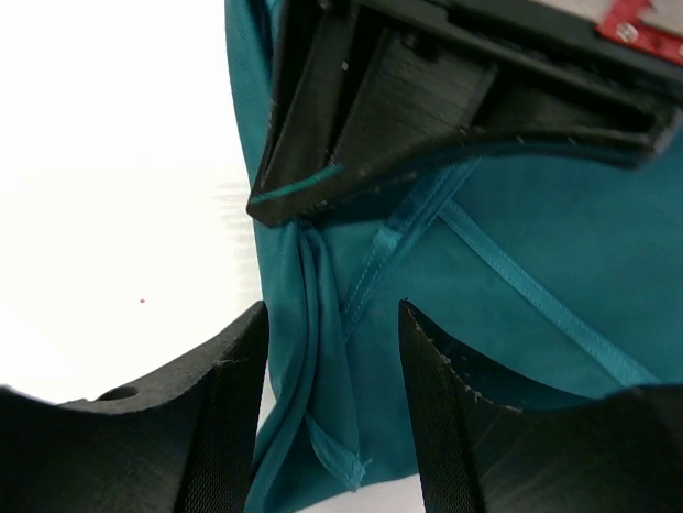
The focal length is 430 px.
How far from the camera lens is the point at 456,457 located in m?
0.082

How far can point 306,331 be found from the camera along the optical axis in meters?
0.158

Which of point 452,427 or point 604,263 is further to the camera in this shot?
point 604,263

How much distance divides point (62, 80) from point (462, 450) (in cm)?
17.9

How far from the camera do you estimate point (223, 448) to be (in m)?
0.090

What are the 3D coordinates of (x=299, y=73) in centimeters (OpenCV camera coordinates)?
(-1.3, -5.7, 13.3)

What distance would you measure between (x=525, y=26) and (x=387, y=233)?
102mm

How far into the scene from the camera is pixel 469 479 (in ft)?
0.247

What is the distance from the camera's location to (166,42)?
0.525 ft

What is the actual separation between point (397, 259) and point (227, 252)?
70 mm

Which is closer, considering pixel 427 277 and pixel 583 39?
pixel 583 39

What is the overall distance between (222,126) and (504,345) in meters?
0.151

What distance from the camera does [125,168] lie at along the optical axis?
0.163 meters

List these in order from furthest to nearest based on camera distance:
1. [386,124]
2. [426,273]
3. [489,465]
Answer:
[426,273] > [386,124] > [489,465]

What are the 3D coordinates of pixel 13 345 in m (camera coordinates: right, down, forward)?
(-0.127, 0.034, 0.163)

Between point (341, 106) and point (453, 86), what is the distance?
3.4 centimetres

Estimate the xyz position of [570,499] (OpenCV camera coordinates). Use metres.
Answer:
(0.026, 0.027, 0.048)

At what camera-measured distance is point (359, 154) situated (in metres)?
0.128

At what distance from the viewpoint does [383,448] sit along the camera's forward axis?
18.5 cm

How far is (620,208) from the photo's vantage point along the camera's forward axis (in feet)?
0.627

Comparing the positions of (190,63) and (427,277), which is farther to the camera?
(427,277)

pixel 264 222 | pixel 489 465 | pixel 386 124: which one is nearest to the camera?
pixel 489 465

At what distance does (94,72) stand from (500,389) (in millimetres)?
172
